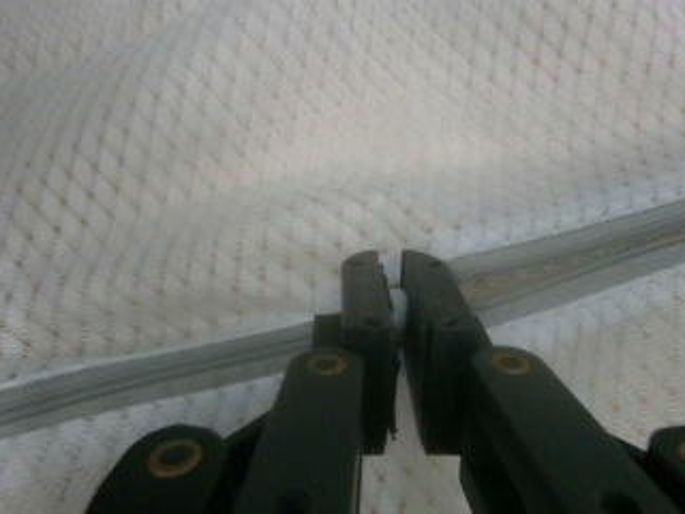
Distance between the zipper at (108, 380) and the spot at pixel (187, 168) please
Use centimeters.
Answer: 6.6
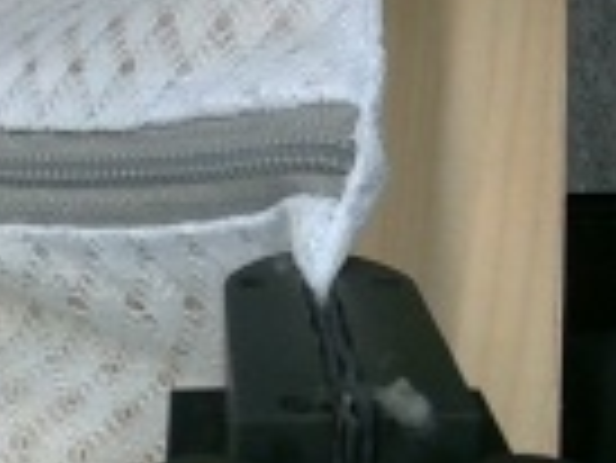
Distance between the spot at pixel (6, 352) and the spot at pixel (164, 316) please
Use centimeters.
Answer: 2.2
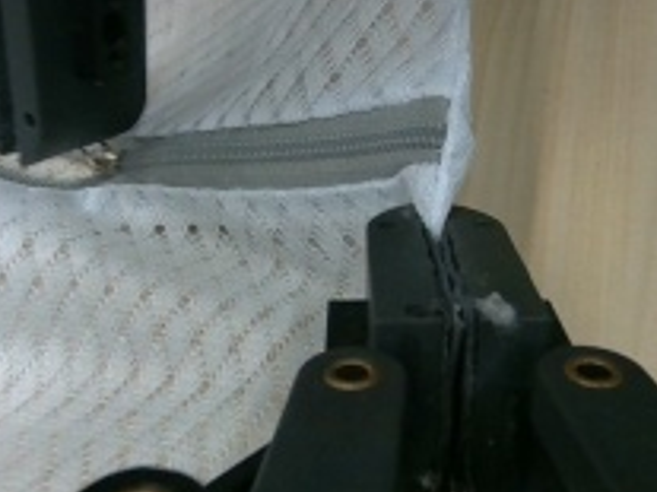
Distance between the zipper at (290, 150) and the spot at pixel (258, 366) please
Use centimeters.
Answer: 5.0
